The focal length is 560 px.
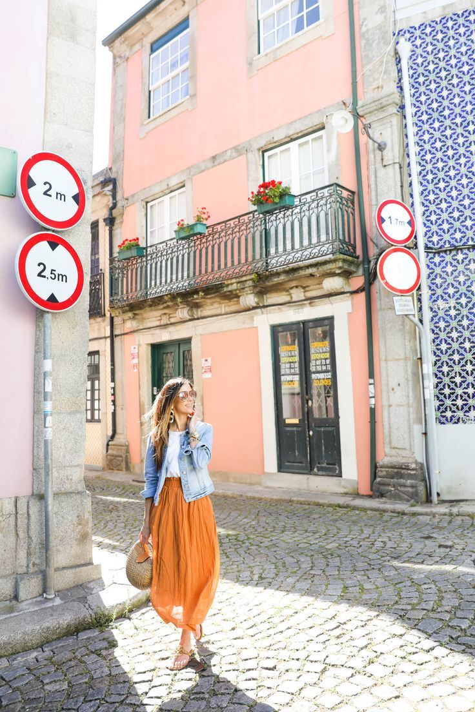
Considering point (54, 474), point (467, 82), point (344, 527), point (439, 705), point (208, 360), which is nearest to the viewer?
point (439, 705)

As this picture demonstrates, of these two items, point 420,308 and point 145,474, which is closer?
point 145,474

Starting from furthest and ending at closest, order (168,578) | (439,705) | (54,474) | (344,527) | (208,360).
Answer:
(208,360) → (344,527) → (54,474) → (168,578) → (439,705)

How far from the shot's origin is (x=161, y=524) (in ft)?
11.0

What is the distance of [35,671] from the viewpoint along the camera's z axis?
130 inches

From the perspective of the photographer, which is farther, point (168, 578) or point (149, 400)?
point (149, 400)

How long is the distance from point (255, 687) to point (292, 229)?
7375 mm

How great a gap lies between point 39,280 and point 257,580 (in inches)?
119

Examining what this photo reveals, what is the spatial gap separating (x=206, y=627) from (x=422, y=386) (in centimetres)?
542

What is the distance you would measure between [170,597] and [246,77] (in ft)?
33.8

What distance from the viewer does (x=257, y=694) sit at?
2.84m

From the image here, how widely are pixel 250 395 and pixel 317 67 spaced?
590cm

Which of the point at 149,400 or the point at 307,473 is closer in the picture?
the point at 307,473

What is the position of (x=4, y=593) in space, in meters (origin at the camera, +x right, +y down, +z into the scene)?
(-1.69, 1.73, 4.06)

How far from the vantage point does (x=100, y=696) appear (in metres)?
2.94

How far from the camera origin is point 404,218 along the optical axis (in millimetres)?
7832

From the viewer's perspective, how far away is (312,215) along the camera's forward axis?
30.4 ft

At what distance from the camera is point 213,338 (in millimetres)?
11203

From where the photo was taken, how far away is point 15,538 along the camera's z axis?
4.18m

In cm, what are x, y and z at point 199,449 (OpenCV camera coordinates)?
(-23, 56, 334)

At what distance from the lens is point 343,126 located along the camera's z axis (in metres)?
8.33

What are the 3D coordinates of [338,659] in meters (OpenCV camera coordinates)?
(0.57, 1.73, 3.18)

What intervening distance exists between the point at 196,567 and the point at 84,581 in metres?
1.57
